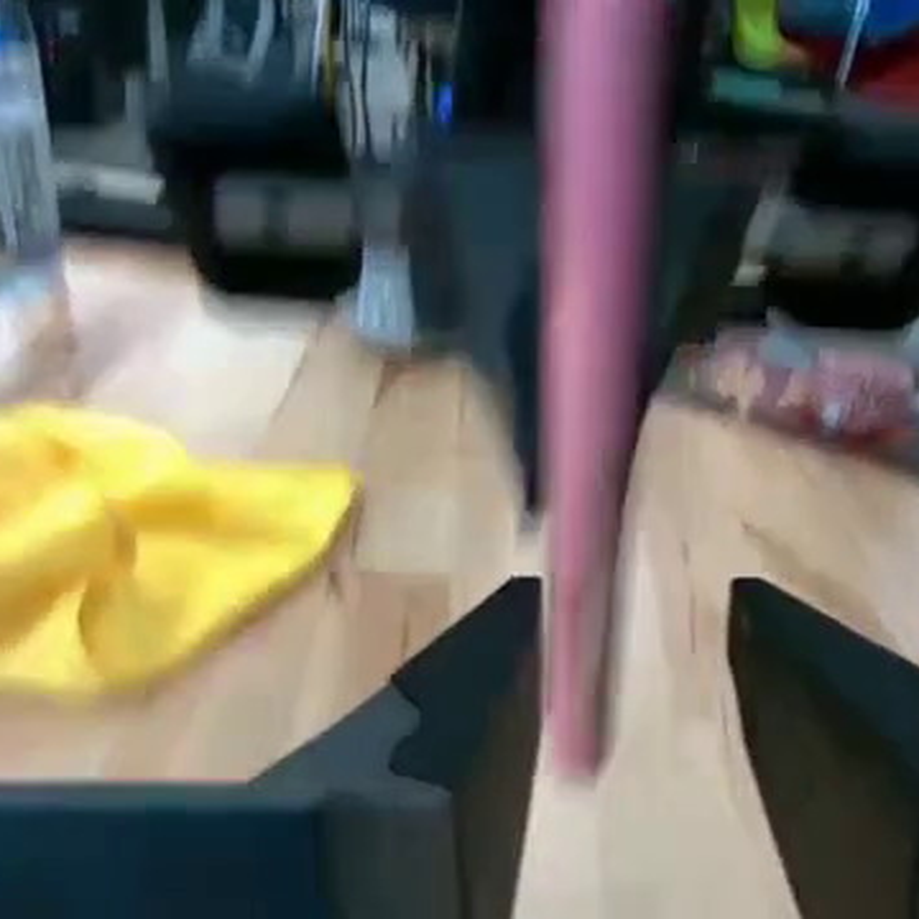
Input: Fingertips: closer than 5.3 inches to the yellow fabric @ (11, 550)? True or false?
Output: false
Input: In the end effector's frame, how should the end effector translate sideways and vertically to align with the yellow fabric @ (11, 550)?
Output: left 6.8 inches and down 1.9 inches
